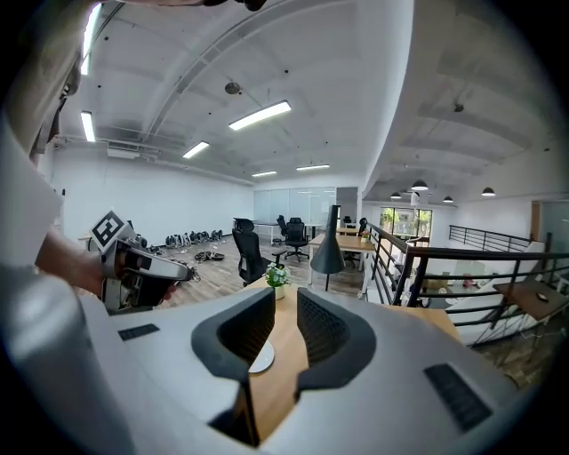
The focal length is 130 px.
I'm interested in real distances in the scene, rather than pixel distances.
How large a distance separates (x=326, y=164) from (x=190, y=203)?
16.908ft

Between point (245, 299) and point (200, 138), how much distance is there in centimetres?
522.8

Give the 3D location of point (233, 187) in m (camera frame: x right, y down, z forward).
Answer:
(-2.487, -1.746, 6.081)

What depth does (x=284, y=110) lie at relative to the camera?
1675mm

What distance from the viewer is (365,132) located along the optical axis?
3060 mm

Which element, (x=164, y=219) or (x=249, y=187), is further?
(x=249, y=187)

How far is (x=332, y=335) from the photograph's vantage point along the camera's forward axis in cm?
6.4

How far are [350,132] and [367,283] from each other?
12.935 ft

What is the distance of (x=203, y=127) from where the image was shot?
9.734ft

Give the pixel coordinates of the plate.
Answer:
(262, 357)

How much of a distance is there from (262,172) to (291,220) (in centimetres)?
298.0

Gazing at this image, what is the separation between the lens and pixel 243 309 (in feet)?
0.22

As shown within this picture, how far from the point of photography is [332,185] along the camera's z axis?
5.12m

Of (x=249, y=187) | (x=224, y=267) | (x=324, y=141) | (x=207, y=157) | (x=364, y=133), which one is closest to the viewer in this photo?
(x=224, y=267)

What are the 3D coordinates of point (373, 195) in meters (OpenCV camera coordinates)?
(4.005, -1.312, 5.303)

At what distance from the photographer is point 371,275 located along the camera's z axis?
2109 mm

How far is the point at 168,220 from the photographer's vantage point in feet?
12.32

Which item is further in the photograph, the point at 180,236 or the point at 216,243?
the point at 216,243
